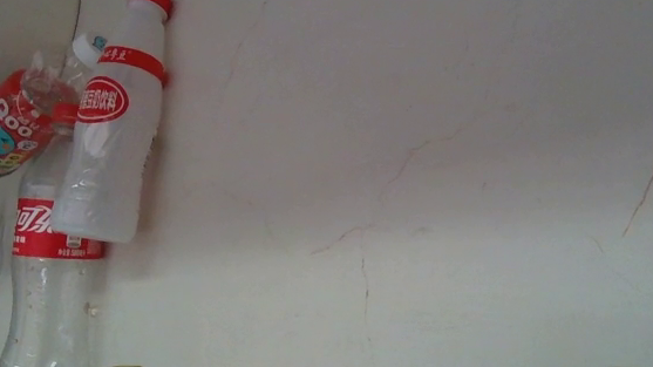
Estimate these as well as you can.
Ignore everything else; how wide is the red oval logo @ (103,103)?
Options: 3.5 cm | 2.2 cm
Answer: 3.5 cm
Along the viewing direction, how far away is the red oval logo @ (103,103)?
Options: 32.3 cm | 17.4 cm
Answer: 32.3 cm
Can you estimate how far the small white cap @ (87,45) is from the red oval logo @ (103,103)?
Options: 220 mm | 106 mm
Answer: 106 mm
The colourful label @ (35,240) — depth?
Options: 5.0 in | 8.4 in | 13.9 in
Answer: 13.9 in
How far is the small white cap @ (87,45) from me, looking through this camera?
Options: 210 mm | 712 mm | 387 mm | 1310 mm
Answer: 387 mm
